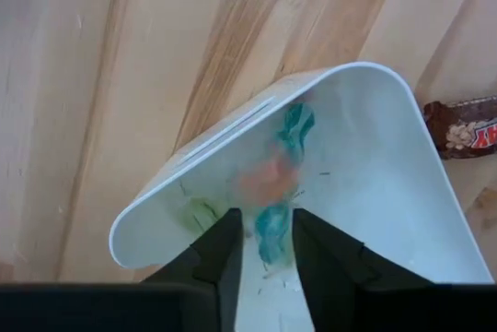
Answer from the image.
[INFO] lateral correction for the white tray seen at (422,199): right
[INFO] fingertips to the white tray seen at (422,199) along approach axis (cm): 4.7
